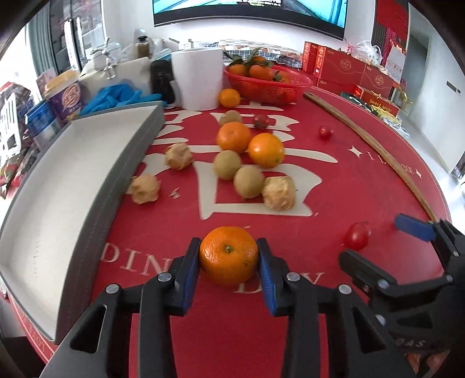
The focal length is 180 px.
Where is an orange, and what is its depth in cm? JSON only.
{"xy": [228, 256], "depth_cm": 9.5}
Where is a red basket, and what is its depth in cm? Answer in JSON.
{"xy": [259, 91], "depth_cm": 24.3}
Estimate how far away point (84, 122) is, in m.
0.218
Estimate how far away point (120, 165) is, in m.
0.143
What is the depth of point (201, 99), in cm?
24.0
